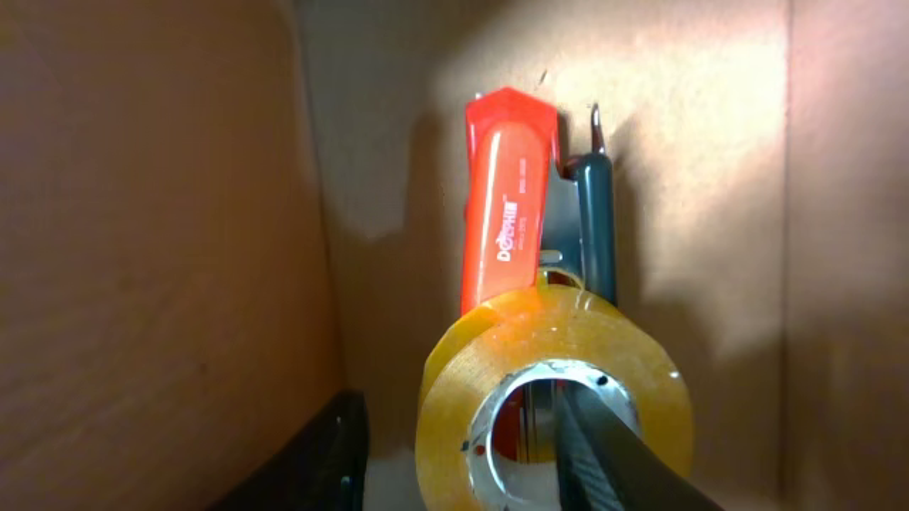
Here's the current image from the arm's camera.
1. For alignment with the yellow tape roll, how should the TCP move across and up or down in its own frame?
17 millimeters to the right, 25 millimeters up
